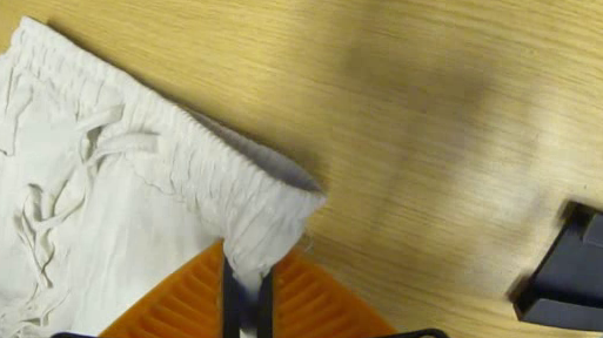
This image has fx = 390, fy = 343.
Query: Say the depth of the waist at <180, 147>. (Unit: centimetres) Just the number.
Result: 16
Query: Find the depth of the spot at pixel <455, 236>. (Unit: centimetres) Just the number.
Result: 14
Query: Which is closer to where the photo was taken from, the spot at pixel <233, 119> or the spot at pixel <406, 182>?
Result: spot at pixel <406, 182>
Query: What's the as-the-crow-flies distance from the waist at <180, 147> to the spot at pixel <93, 170> (centimetres)? Just the number.
Result: 7
Query: Assess if the spot at pixel <93, 170> is at a larger distance from the camera than the spot at pixel <174, 316>. (Y/N)
Result: Y
Query: How far away from the viewer does the spot at pixel <65, 242> sit (centimetres)? Just the number.
Result: 21
